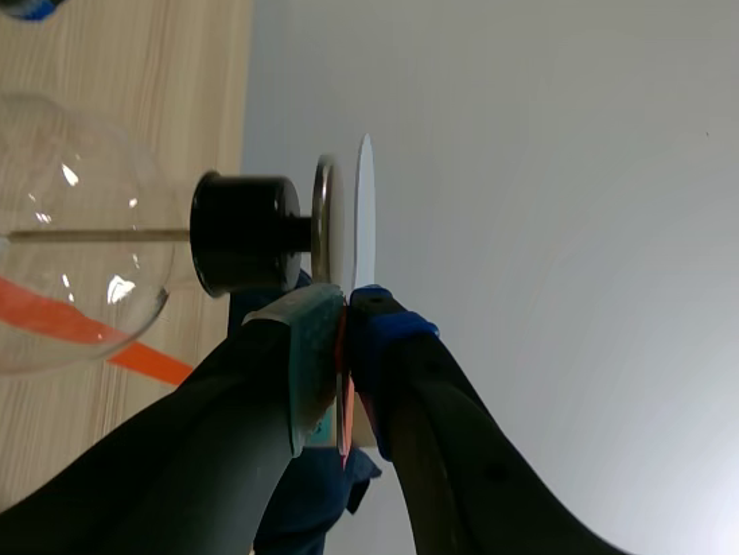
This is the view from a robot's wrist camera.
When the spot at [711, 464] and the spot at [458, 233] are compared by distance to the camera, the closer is the spot at [458, 233].
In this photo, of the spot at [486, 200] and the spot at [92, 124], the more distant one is the spot at [486, 200].
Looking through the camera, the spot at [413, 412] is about 8.3cm away.
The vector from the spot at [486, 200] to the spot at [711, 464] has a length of 83.4cm.
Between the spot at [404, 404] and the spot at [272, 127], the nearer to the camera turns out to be the spot at [404, 404].
